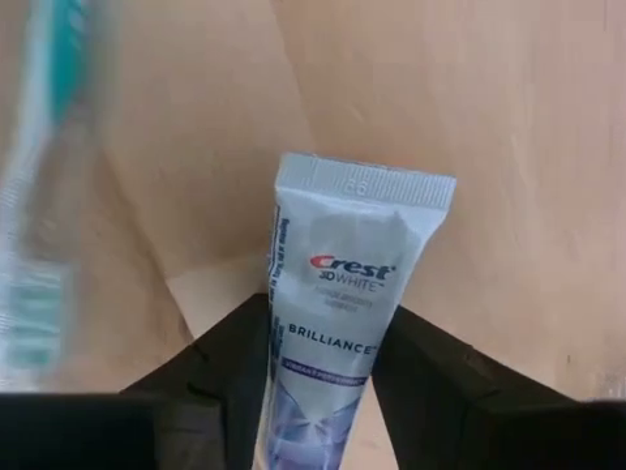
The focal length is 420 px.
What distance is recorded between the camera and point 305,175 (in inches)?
3.22

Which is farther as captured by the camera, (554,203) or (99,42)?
(554,203)

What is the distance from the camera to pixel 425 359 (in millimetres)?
73

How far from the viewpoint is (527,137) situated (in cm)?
9.8

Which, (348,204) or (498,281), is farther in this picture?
(498,281)

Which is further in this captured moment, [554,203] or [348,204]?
[554,203]

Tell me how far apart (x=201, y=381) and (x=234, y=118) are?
5.6cm

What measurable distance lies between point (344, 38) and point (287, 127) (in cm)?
2.1

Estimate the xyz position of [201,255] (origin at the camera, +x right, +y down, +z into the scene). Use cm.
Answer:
(-2.8, 0.5, 10.4)

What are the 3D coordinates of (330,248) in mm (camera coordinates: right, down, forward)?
(3, 3, 84)

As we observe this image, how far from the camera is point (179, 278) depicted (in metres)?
0.106

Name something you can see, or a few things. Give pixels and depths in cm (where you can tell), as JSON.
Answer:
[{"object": "teal-and-clear toothbrush", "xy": [37, 223]}, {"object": "small white Crest toothpaste tube", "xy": [348, 300], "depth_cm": 8.7}]

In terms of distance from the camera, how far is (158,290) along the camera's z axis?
0.107 meters

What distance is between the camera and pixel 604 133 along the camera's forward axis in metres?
0.099

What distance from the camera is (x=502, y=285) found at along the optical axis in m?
0.113

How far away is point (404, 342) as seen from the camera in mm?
81

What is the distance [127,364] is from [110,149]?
0.061 metres

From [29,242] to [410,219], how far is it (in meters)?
0.090
